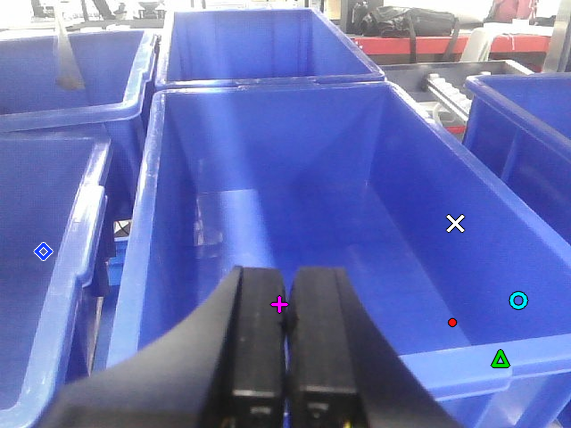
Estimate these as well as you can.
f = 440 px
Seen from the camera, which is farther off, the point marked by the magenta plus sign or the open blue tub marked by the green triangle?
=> The open blue tub marked by the green triangle.
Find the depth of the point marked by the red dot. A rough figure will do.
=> About 0.50 meters.
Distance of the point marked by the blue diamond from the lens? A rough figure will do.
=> About 0.56 meters.
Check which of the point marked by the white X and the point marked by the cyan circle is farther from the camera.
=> The point marked by the white X.
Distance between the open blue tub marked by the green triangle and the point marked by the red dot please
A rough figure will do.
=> About 0.23 meters.
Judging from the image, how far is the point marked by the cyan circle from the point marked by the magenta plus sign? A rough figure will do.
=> About 0.38 meters.
